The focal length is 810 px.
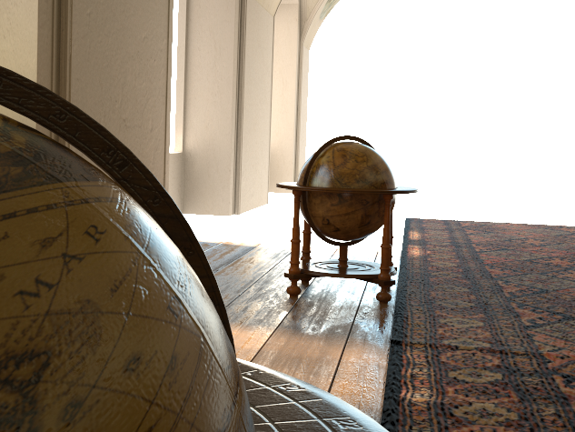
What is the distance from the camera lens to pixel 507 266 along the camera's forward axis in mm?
9495

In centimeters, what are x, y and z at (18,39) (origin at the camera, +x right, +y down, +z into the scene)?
(-237, -156, 691)

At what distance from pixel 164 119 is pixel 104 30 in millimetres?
2307

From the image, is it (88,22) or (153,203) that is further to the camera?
(88,22)

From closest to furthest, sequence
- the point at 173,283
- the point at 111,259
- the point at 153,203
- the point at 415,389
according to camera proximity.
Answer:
1. the point at 111,259
2. the point at 173,283
3. the point at 153,203
4. the point at 415,389

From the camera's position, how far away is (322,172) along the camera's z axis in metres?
7.10

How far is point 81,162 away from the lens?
0.83 m

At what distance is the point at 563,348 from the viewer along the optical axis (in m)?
5.64

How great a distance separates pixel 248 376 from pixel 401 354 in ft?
13.6

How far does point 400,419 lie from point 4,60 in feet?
16.0

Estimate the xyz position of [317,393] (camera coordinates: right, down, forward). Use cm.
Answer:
(4, 25, 117)

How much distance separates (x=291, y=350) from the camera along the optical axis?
5307 millimetres

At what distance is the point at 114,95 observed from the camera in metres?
8.55

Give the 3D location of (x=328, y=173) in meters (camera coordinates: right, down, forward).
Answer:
(0.35, -0.37, 7.06)

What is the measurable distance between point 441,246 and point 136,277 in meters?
10.8

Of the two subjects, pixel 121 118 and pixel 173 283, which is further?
pixel 121 118

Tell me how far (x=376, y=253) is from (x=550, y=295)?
3.00 metres

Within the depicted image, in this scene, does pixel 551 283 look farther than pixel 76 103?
Yes

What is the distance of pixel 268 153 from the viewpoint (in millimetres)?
18081

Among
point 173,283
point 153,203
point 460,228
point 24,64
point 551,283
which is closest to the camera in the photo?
point 173,283

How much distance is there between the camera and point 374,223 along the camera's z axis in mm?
7193

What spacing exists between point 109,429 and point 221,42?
14423 millimetres

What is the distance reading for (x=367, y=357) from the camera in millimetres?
5223
